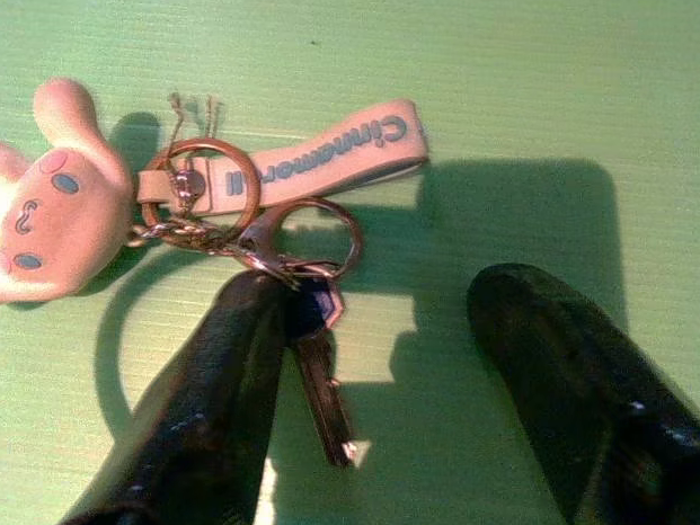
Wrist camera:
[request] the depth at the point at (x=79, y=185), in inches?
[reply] 3.5 in
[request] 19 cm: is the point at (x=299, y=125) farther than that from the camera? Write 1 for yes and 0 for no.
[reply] 0
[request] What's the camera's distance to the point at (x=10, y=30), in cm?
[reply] 12.2 cm
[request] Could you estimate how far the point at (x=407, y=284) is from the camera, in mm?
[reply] 110 mm
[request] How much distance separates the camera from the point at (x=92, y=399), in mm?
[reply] 107 mm
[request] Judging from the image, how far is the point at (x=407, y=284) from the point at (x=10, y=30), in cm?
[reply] 12.6 cm
